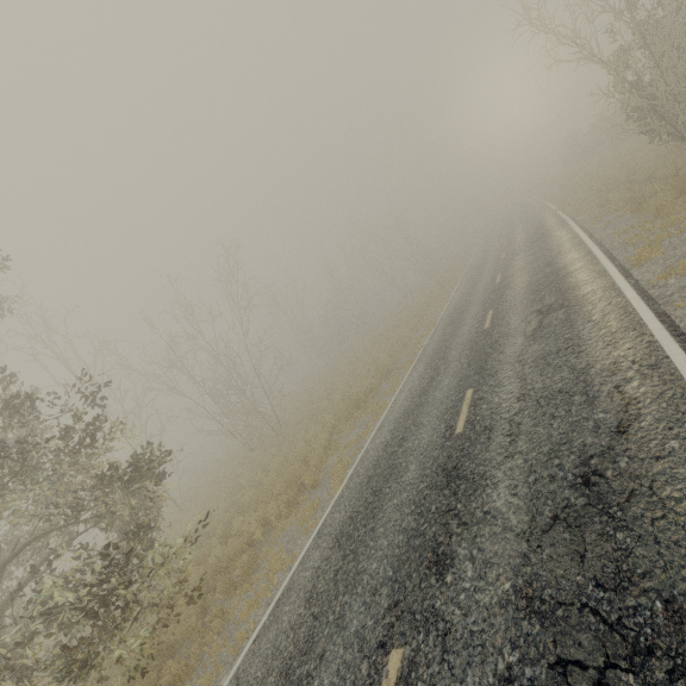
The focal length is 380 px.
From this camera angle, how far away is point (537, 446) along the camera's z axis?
5.61 m

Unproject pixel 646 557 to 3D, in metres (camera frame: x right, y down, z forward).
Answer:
(2.68, 1.90, 3.37)

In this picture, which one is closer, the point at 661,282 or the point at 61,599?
the point at 61,599

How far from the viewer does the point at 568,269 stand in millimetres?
12017

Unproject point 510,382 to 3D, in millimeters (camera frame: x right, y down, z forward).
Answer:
(3479, 835, 7924)

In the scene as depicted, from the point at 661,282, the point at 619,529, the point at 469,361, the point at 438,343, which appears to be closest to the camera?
the point at 619,529

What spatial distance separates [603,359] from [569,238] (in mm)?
11227

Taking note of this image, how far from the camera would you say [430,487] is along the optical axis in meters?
6.57

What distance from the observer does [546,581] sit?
3.76 metres

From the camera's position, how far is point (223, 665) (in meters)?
6.81

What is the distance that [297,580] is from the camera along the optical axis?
23.5 feet

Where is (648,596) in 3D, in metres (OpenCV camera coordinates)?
(2.49, 2.07, 3.11)

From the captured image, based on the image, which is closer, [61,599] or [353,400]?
[61,599]

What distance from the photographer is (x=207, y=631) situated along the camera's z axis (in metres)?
8.08

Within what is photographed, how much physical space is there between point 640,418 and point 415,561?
3.46 meters

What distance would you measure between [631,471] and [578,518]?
0.81m

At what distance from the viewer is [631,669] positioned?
278cm

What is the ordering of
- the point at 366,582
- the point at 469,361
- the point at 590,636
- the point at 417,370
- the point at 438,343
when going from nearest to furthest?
the point at 590,636, the point at 366,582, the point at 469,361, the point at 417,370, the point at 438,343

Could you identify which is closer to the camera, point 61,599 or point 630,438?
point 630,438

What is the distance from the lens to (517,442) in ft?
19.7

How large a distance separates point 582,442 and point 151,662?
9.63 metres

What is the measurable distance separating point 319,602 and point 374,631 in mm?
1632
